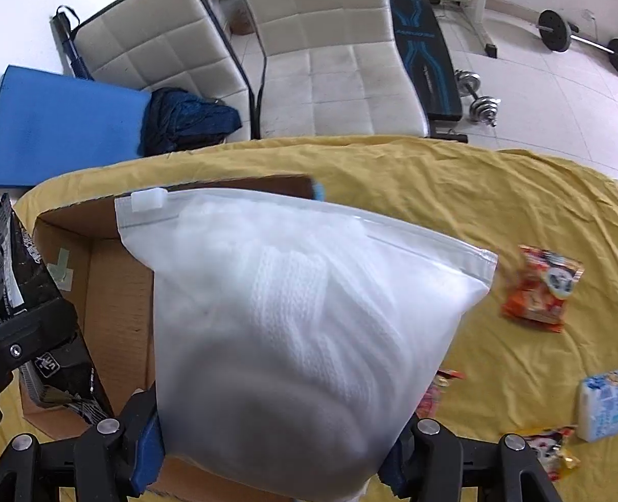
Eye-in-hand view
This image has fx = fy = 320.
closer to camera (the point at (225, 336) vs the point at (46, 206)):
the point at (225, 336)
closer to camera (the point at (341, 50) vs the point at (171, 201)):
the point at (171, 201)
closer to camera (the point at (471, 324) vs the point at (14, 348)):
the point at (14, 348)
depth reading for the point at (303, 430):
6.8 cm
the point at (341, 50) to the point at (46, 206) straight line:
86.3 cm
